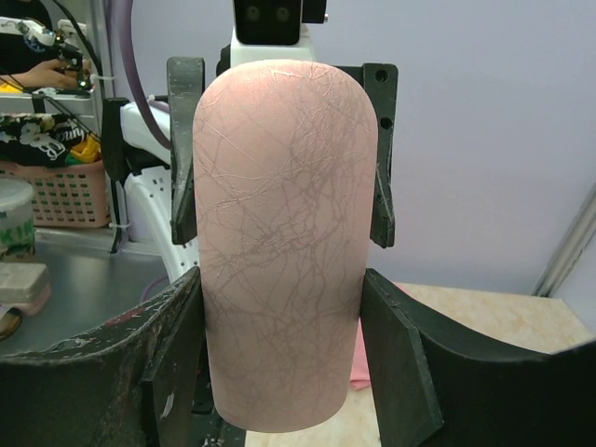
**Which is nearer to us in this shot, the surface at [341, 277] or the surface at [169, 396]?**
surface at [169, 396]

**Which is nearer to us in this shot, the surface at [353, 86] or the surface at [593, 113]?**
surface at [353, 86]

**Which is nearer to us in this shot, the surface at [199, 54] or the surface at [345, 345]?**
surface at [345, 345]

**Any idea how far the surface at [341, 277] is from the surface at [440, 179]? Answer in inches. Just the number.**
28.3

**i need the depth for the surface at [440, 179]
Answer in inches. Just the number.**
30.3

**Work out how far the surface at [353, 86] is from the surface at [345, 345]. Answer in inches. Just the number.**
3.5

